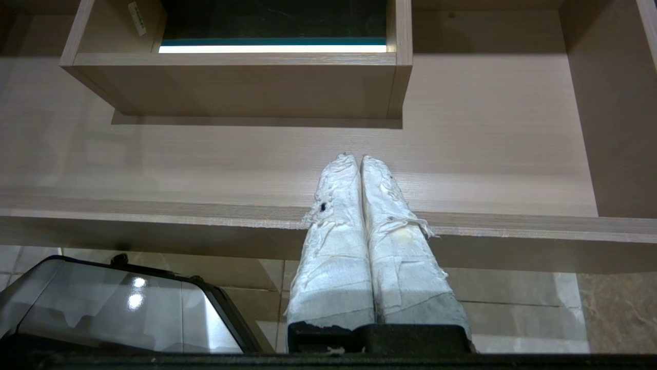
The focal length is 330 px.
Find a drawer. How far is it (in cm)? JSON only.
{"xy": [302, 85], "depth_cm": 41.0}
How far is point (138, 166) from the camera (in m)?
0.480
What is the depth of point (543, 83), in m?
0.479
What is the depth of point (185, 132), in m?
0.491
